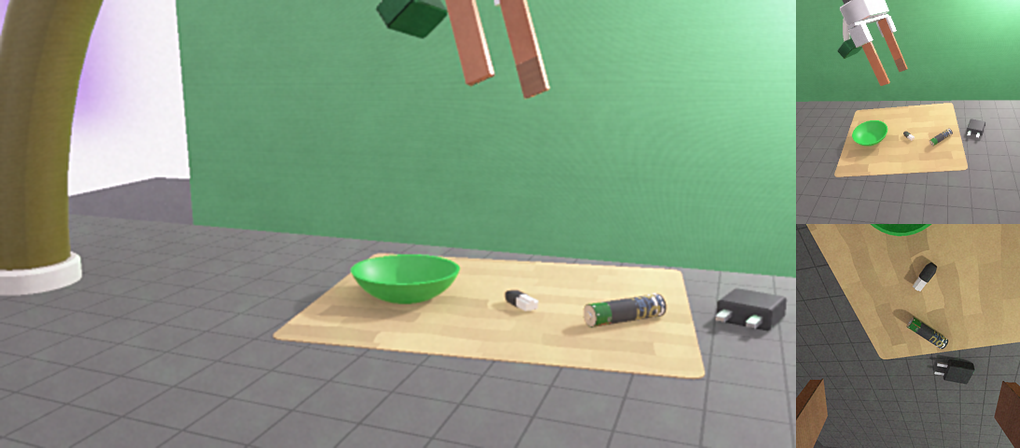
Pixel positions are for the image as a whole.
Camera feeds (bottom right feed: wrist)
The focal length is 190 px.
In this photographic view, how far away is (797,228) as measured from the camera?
0.221m

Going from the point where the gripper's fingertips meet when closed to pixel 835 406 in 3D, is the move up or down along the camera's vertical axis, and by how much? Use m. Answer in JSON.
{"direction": "down", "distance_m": 0.152}

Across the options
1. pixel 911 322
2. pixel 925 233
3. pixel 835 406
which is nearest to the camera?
pixel 925 233

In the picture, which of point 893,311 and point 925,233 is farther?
point 893,311

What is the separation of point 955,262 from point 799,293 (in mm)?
225

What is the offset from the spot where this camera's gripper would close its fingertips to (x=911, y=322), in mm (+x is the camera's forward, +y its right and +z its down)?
(174, 3, -50)

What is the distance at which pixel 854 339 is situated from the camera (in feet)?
1.077

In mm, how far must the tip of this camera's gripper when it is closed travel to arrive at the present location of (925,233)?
184

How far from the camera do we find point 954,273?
0.237m

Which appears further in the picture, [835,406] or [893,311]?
[835,406]

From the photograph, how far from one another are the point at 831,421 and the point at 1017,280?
0.573m

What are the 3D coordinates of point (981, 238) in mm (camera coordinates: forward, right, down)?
(210, 78, -103)

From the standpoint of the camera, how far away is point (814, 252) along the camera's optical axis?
0.780ft

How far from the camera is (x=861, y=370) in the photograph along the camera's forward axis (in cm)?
38.3

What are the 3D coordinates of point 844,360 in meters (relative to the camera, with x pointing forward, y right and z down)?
(0.368, -0.123, 0.047)

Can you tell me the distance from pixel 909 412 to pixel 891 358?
0.620ft

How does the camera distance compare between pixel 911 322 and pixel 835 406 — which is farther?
pixel 835 406

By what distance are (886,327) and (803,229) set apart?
0.541ft

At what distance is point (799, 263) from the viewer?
0.818 ft

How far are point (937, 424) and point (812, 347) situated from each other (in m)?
0.350

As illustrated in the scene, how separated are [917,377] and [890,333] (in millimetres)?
116

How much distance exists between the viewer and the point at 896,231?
7.51 inches

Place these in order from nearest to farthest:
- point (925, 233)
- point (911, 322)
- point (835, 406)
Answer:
point (925, 233)
point (911, 322)
point (835, 406)

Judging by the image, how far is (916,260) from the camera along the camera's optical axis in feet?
0.760

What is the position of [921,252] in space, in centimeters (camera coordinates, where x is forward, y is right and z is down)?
(22.5, 1.6, -9.6)

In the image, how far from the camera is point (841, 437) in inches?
24.56
